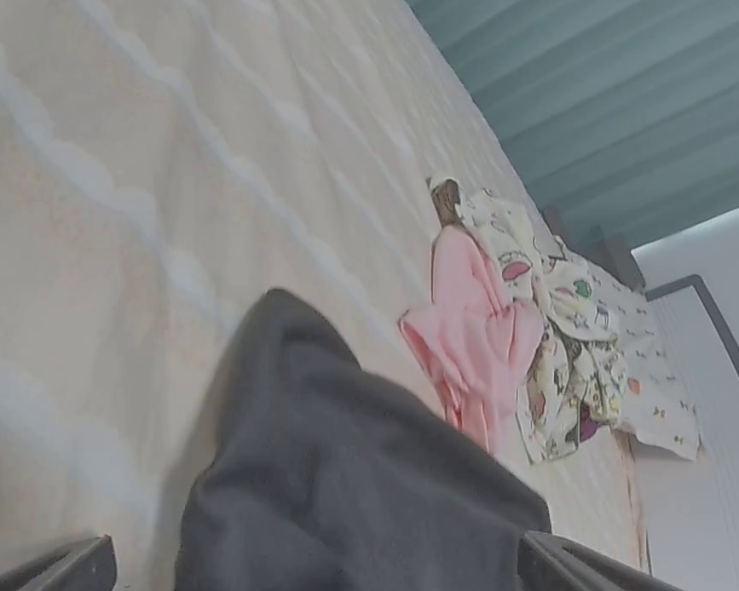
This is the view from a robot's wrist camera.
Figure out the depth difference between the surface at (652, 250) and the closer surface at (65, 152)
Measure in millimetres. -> 1622 millimeters
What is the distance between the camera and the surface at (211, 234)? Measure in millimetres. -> 174 millimeters
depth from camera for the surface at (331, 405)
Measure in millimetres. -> 165 millimeters
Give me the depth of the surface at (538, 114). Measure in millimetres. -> 1549 millimeters
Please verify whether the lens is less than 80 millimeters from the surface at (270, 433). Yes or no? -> no
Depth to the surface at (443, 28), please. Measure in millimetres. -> 1401 millimeters
